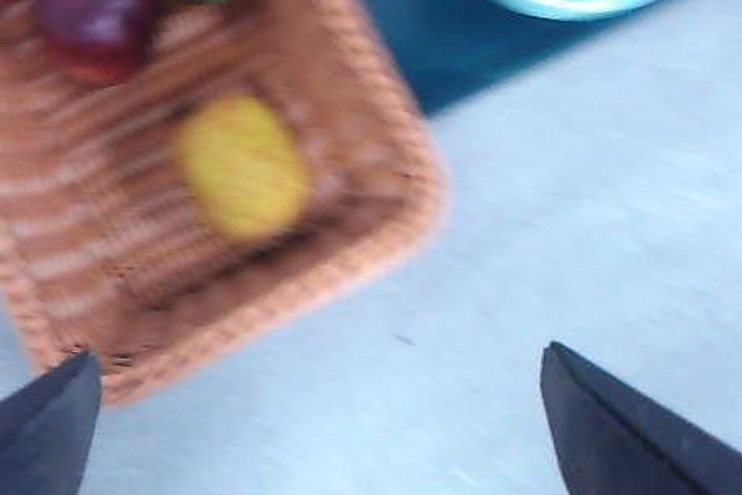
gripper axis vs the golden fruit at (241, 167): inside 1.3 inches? No
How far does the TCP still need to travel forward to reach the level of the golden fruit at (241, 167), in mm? 212 millimetres
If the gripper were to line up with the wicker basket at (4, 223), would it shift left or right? Left
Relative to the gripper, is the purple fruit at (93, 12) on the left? Yes
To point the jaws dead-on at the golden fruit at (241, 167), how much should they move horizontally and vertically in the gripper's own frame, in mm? Left by 39 millimetres / down by 37 millimetres
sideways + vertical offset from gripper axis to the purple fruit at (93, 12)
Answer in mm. Left by 106 millimetres / up by 30 millimetres
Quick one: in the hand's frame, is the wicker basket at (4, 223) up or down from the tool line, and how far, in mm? Down by 58 millimetres
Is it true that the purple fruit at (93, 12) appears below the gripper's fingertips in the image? No
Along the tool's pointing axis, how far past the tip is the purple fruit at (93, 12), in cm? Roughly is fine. 24 centimetres
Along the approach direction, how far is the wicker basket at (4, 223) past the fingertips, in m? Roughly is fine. 0.20 metres
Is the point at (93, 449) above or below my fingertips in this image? Below
